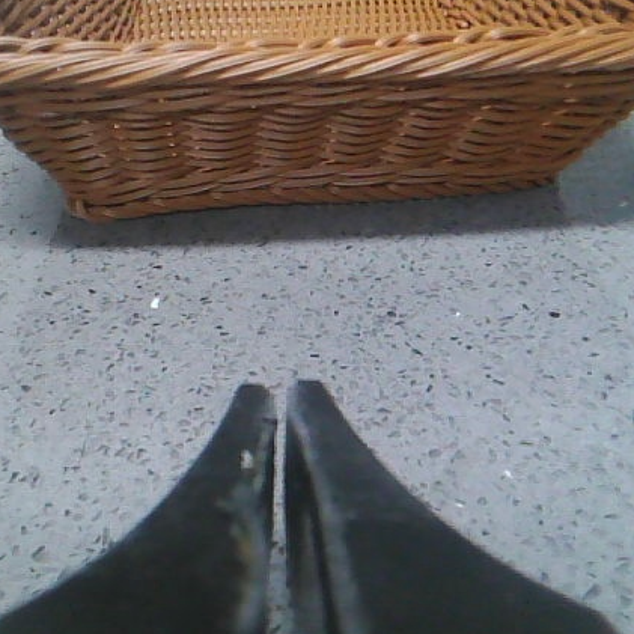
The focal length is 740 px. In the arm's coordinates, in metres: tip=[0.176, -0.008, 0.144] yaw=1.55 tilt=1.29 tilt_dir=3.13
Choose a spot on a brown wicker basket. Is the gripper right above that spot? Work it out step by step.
Brown wicker basket: at (320, 95)
Spot straight below the gripper: (269, 611)
Offset right in the picture ≈ 0.012 m
Offset up in the picture ≈ 0.121 m
Picture right, in the arm's axes = (cos(yaw), sin(yaw)) = (cos(1.55), sin(1.55)) = (0.021, 1.000)
Picture up, in the arm's axes = (-sin(yaw), cos(yaw)) = (-1.000, 0.021)
Move = offset right · picture right + offset up · picture up = 0.012 · (0.021, 1.000) + 0.121 · (-1.000, 0.021) = (-0.121, 0.015) m
Goal = tip + move = (0.176, -0.008) + (-0.121, 0.015) = (0.055, 0.007) m
Length of the move = √((-0.121)² + 0.015²) = 0.122 m
Lined up (within 0.02 m)? 0.122 ≥ 0.02, so no
